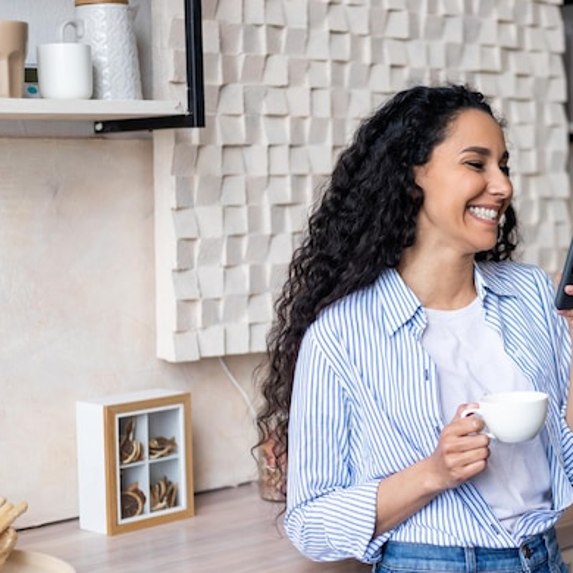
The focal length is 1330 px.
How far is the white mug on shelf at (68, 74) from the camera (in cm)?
186.0
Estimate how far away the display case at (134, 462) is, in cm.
212.1
